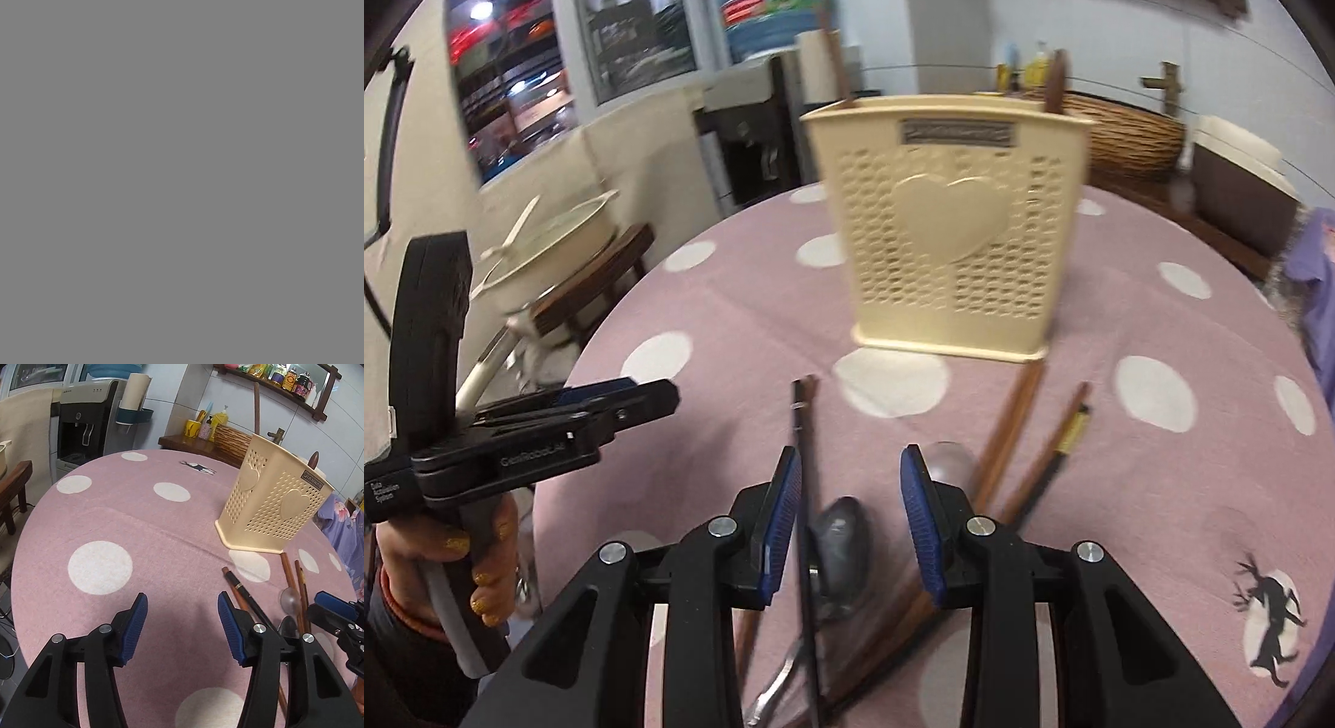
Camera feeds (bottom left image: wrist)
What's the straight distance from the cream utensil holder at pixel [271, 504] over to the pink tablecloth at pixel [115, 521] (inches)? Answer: Roughly 7.9 inches in a straight line.
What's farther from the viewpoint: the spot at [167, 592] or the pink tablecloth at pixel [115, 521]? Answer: The more distant is the pink tablecloth at pixel [115, 521].
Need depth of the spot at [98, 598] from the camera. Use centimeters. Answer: Roughly 13.9 centimeters from the viewpoint.
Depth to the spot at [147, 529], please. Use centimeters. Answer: It's 21.9 centimeters away.
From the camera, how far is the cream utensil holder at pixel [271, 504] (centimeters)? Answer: Approximately 18.7 centimeters.
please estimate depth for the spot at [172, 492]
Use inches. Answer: Roughly 12.0 inches from the viewpoint.
